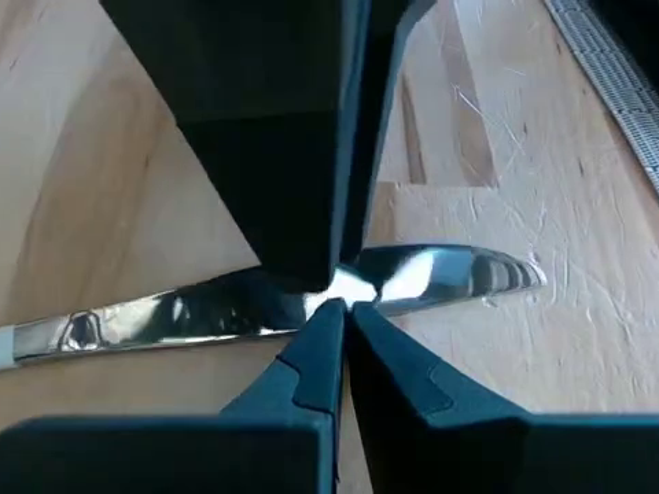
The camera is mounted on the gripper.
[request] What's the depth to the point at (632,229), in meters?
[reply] Depth: 0.135 m.
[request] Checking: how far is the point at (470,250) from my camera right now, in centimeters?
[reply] 12.5 cm from the camera.
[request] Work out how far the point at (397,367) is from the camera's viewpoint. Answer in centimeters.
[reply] Roughly 7.2 cm from the viewpoint.
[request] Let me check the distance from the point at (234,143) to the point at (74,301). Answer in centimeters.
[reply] Around 6.3 cm, point to point.
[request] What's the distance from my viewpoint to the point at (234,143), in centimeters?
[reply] 7.6 cm, roughly.
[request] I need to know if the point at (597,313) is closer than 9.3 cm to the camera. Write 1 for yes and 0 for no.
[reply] 0
